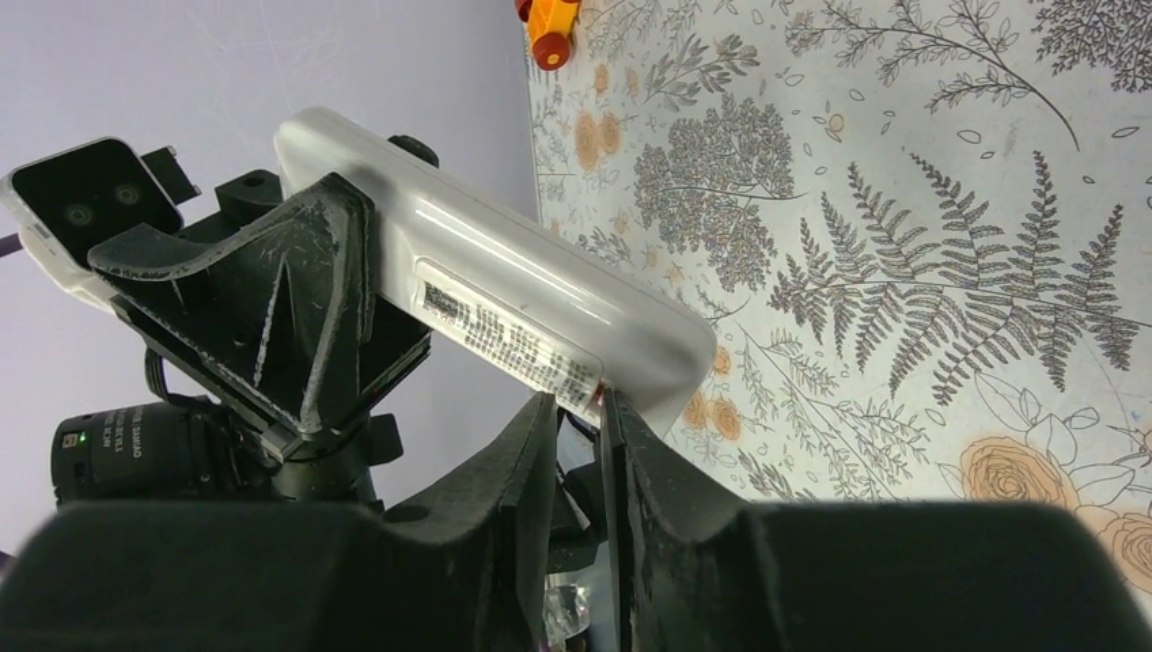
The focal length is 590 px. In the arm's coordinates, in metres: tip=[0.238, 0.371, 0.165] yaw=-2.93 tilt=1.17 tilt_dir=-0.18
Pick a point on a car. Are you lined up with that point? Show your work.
Car: pixel (545, 27)
Going straight down, the gripper lands at: (989, 289)
Gap right in the picture ≈ -0.348 m
Gap up in the picture ≈ 0.073 m
Picture right, in the arm's axes = (cos(yaw), sin(yaw)) = (cos(-2.93), sin(-2.93)) = (-0.978, -0.210)
Picture up, in the arm's axes = (-sin(yaw), cos(yaw)) = (0.210, -0.978)
Move = gap right × picture right + gap up × picture up = -0.348 × (-0.978, -0.210) + 0.073 × (0.210, -0.978) = (0.356, 0.002) m
New position = tip + move = (0.238, 0.371) + (0.356, 0.002) = (0.594, 0.373) m
Distance to move = √(0.356² + 0.002²) = 0.356 m
Lined up (within 0.02 m)? 0.356 ≥ 0.02, so no
